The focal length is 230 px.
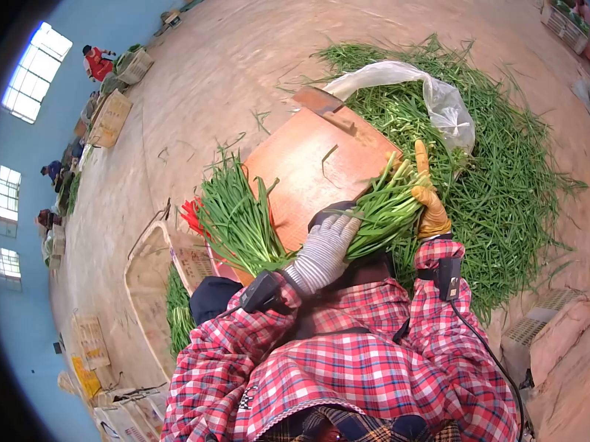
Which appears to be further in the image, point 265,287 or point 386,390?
point 265,287

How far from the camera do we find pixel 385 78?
0.61 meters

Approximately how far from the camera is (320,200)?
2.019 feet

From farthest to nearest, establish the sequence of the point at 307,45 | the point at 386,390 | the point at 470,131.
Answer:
1. the point at 307,45
2. the point at 470,131
3. the point at 386,390

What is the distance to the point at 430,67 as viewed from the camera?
0.81 m

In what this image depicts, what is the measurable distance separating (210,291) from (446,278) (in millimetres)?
533

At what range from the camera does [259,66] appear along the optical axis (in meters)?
1.16

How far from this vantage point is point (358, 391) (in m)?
0.17

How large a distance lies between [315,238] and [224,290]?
1.045ft

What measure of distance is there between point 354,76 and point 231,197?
0.57 meters

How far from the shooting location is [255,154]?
713mm

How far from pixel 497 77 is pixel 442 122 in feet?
2.78

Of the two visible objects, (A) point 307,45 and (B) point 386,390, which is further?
(A) point 307,45

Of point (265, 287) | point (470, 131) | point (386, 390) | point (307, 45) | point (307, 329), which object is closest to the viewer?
point (386, 390)

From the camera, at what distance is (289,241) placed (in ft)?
2.05

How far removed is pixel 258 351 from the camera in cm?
33.0

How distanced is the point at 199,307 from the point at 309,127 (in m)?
0.60

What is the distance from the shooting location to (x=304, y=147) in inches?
25.82

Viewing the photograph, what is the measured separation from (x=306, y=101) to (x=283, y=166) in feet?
0.78

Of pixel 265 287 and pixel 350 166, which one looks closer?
pixel 265 287

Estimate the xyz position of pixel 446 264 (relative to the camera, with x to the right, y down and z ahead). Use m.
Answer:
(0.225, 0.067, 0.282)

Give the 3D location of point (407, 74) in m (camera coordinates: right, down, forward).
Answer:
(0.365, -0.507, 0.585)

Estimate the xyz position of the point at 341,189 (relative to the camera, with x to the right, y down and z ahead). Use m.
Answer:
(0.124, -0.086, 0.596)
